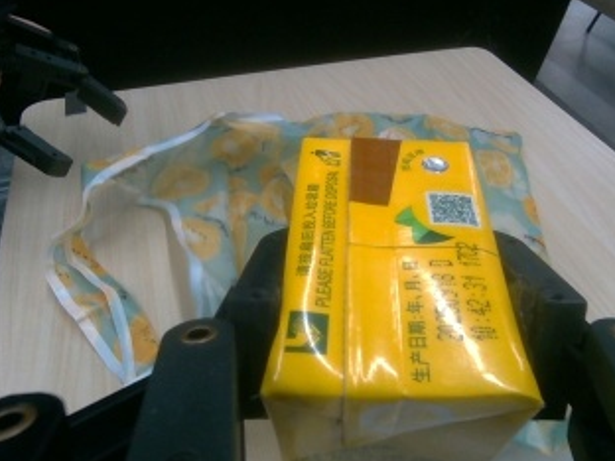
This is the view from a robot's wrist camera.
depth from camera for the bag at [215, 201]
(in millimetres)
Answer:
about 364 mm
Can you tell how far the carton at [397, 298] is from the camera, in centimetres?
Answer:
about 7.1 cm
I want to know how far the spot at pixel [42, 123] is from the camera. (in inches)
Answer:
about 18.8 in
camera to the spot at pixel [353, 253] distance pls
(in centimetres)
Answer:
about 7.7 cm
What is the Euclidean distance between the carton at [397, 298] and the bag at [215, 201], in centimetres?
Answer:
about 30.9 cm
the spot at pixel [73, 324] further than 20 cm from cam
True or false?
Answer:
true
